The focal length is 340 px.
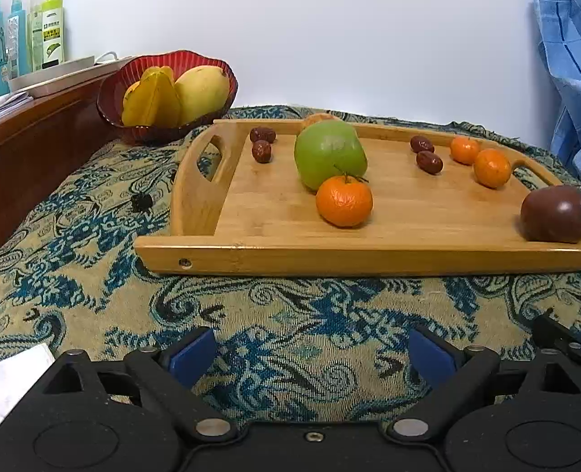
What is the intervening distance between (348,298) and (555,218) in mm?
174

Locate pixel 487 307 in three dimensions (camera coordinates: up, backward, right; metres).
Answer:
(-0.045, -0.187, 0.126)

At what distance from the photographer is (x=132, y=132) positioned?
408 millimetres

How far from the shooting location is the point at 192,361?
0.370ft

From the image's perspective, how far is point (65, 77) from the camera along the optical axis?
1.251 ft

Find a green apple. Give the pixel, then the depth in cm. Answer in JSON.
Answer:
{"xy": [329, 154], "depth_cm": 24.1}

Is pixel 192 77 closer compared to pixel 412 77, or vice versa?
pixel 192 77

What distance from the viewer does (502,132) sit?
673 millimetres

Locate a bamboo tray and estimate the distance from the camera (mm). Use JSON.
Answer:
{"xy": [270, 253], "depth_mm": 190}

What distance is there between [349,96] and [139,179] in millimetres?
494

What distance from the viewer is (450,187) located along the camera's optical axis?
0.300m

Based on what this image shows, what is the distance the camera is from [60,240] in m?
0.243

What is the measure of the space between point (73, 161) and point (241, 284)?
405mm

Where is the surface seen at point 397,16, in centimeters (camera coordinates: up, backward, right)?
(44.9, -55.4, 20.8)

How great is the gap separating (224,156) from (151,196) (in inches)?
3.14

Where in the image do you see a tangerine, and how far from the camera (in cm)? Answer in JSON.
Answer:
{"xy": [343, 201], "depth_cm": 22.2}

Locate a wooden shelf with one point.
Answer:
[9, 144]

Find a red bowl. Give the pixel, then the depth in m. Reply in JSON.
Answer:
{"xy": [111, 104], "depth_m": 0.431}

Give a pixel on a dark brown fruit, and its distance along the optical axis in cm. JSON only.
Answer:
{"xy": [555, 213], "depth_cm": 19.6}

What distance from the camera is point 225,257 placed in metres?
0.192

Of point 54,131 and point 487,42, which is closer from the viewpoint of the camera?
point 54,131

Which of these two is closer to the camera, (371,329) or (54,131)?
(371,329)

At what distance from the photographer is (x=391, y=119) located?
0.592 m
